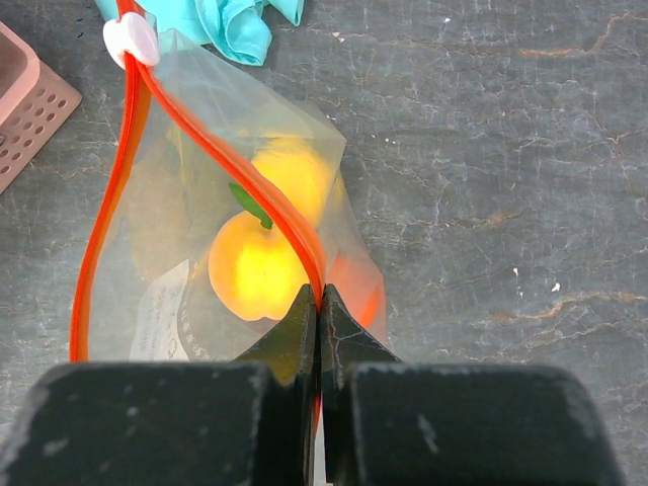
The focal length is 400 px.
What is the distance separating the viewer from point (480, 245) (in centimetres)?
39.3

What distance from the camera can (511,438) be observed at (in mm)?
31

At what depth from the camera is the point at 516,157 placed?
0.394 meters

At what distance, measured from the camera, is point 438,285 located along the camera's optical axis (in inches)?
15.38

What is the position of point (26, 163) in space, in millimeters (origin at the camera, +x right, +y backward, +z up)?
(-263, -346, 72)

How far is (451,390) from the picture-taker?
3.3 centimetres

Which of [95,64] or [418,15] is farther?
[418,15]

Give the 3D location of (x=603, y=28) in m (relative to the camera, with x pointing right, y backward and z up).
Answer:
(0.284, -0.397, 0.219)

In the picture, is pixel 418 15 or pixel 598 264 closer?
pixel 418 15

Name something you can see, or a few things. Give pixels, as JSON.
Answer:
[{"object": "orange fruit", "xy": [359, 284]}, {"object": "white slider", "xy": [133, 39]}]

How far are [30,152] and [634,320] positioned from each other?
606mm

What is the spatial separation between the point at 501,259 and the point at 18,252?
45.7cm

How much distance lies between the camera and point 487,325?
397 mm

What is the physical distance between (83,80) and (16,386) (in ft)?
0.936

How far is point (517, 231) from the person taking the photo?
1.300ft

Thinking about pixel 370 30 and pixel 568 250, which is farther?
pixel 568 250

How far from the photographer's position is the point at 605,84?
0.400 metres

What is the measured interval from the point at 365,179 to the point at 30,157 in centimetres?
30.0
